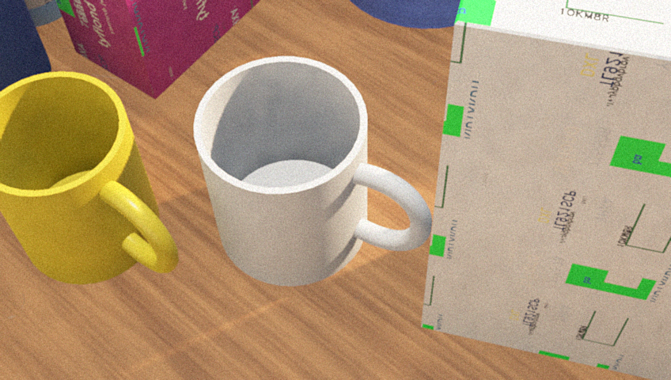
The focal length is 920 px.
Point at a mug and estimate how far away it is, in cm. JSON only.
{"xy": [83, 211], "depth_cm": 40.8}
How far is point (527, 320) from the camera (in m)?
0.404
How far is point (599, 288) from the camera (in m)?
0.367
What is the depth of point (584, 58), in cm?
26.6
